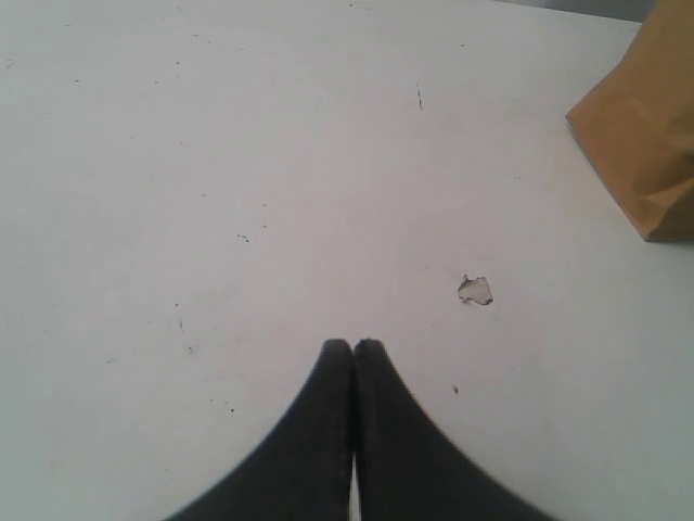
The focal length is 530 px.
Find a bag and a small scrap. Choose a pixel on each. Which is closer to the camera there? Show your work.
Bag: at (645, 142), depth ≈ 35.3 cm
Small scrap: at (474, 289), depth ≈ 31.6 cm
Comparison: 31.6 < 35.3
Closer: small scrap
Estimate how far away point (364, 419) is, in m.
0.085
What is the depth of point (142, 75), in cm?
43.6
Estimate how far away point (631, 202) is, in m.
0.377
